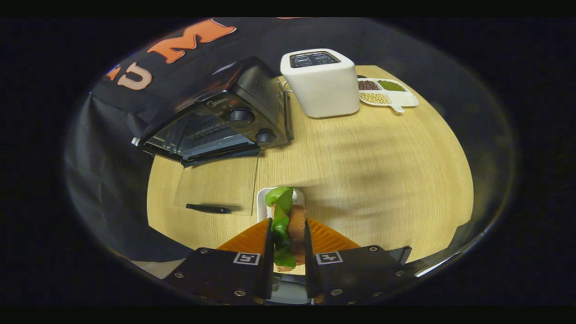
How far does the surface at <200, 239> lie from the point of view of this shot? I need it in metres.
0.310
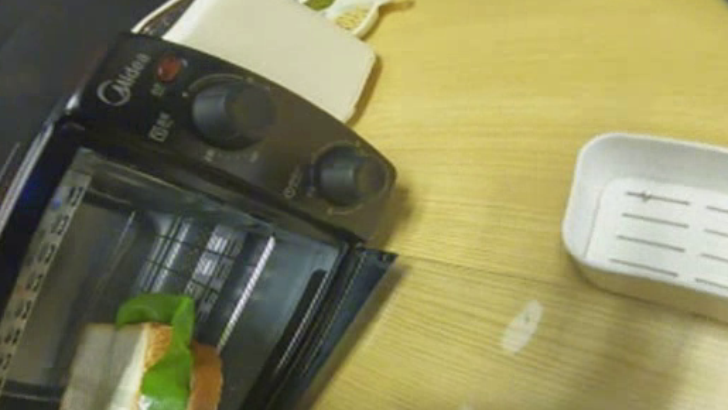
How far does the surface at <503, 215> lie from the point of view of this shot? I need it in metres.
0.230
